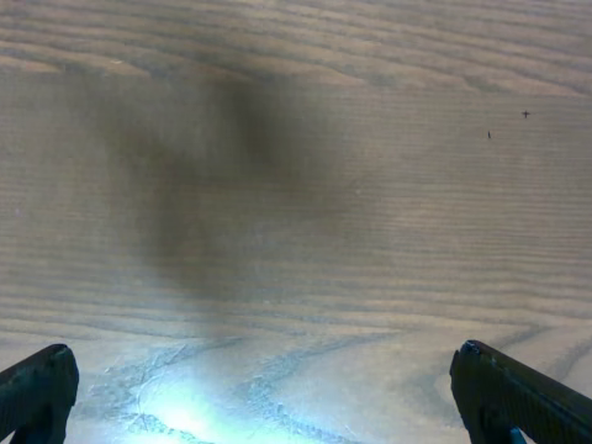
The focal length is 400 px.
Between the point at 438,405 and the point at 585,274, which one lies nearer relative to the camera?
the point at 438,405

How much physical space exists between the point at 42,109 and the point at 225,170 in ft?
0.429

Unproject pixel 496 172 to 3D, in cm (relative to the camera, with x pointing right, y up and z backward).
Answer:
(15.1, 3.8, -31.4)

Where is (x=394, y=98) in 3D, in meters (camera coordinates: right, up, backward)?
(0.073, 0.094, -0.308)

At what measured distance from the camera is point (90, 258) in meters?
0.249

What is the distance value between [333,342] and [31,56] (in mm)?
286

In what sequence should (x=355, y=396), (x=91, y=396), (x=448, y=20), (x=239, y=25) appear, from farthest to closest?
(x=448, y=20) > (x=239, y=25) > (x=355, y=396) > (x=91, y=396)

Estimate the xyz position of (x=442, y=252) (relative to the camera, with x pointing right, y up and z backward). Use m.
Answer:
(0.104, -0.022, -0.294)

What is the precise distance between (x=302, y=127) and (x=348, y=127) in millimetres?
34

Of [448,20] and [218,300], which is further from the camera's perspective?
[448,20]

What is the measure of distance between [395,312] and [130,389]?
180 millimetres

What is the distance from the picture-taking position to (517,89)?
1.082 ft

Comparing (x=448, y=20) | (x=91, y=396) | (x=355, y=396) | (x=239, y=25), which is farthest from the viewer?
(x=448, y=20)

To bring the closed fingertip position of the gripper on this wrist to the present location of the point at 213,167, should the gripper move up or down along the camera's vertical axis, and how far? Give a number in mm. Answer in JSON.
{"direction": "up", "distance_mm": 72}

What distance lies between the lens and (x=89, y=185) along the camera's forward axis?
0.840 ft

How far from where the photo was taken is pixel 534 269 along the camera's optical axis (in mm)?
305

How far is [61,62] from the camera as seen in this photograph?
0.266 metres

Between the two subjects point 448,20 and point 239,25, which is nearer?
point 239,25

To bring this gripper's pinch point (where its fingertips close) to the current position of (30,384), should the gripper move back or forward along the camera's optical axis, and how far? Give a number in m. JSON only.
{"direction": "back", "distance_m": 0.022}

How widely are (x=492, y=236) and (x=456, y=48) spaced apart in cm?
15.1

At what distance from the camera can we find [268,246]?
272 millimetres

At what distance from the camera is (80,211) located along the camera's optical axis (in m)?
0.252

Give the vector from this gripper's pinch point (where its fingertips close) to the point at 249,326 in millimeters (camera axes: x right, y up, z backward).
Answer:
(-22, -34, -165)

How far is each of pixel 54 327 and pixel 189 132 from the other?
0.153 m

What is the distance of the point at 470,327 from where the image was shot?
0.288 metres

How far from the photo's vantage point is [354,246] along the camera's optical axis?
28.3 cm

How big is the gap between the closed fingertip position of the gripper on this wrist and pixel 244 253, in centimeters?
17.5
